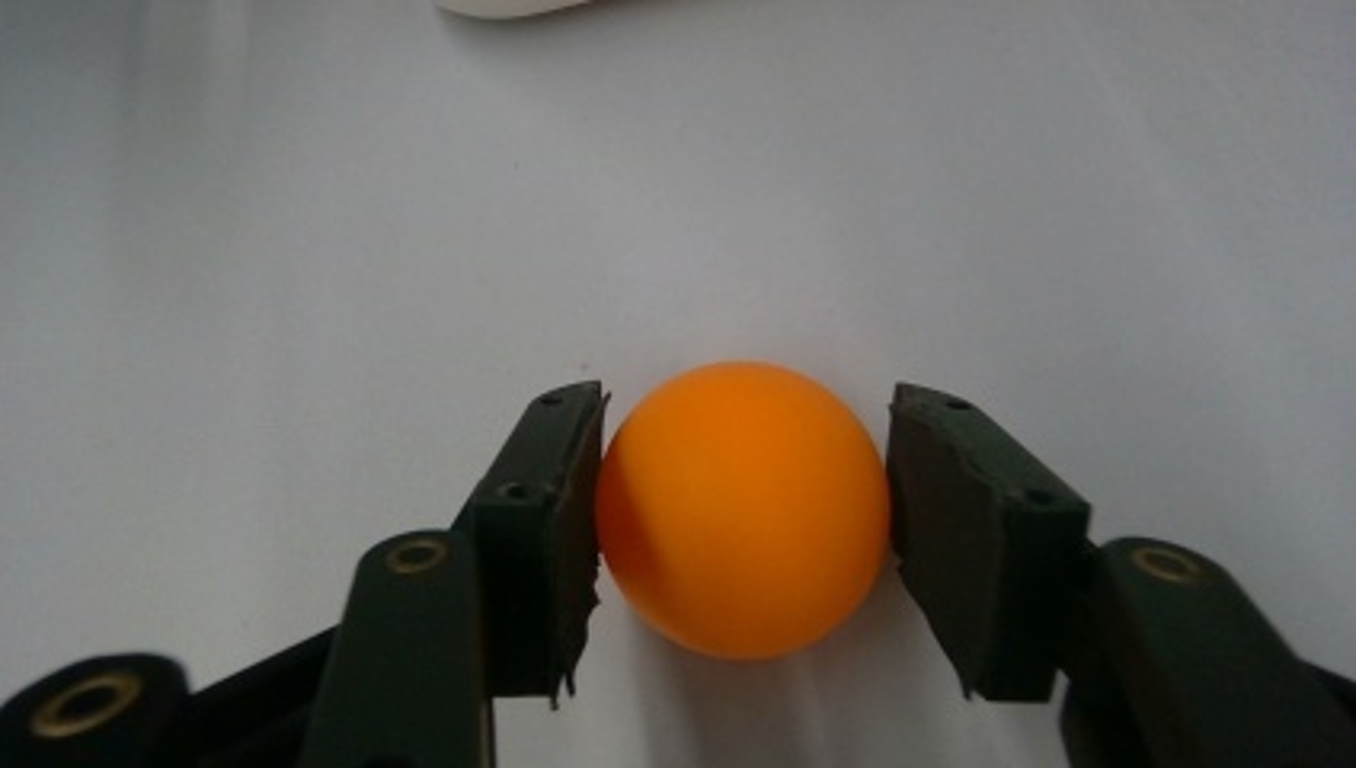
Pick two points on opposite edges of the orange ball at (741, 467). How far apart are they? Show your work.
Physical size ≈ 3.6 cm
Edges: (741, 363), (741, 657)
Apparent size = 657 - 363 = 294 px
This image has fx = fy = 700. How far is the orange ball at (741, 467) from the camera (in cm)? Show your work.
Distance from the camera = focal length × physical size / apparent size = 700 × 3.6 / 294 = 8.6 cm
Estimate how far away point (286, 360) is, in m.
0.141
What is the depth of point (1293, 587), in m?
0.105
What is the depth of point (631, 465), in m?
0.085
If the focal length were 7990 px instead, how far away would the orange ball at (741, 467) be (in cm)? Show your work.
Distance from the camera = focal length × physical size / apparent size = 7990 × 3.6 / 294 = 97.8 cm
